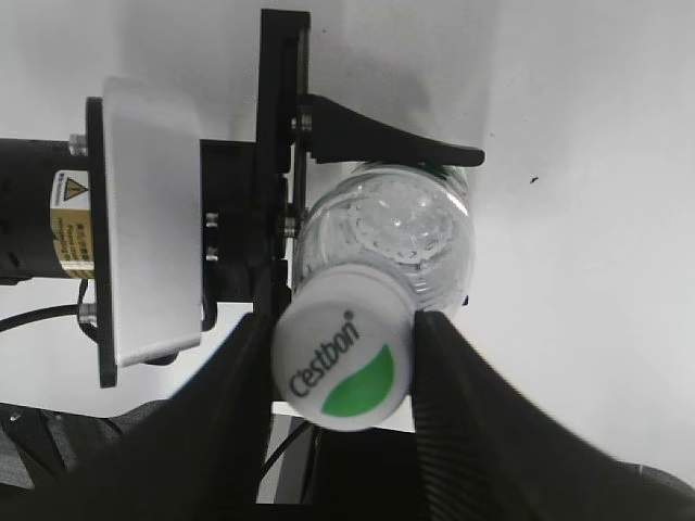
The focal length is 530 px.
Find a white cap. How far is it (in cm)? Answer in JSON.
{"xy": [343, 333], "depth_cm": 10.5}
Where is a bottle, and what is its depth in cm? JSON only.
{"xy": [384, 249], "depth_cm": 16.1}
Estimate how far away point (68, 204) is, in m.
0.185
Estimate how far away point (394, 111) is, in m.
0.264
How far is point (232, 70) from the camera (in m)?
0.273
